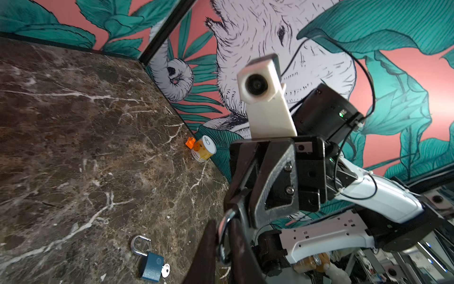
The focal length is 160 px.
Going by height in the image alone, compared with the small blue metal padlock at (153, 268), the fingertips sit higher.
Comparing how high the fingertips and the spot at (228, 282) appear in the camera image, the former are higher.
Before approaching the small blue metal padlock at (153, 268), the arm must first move 5 inches left and 10 inches down.
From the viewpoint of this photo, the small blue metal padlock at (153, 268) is 11 inches away.
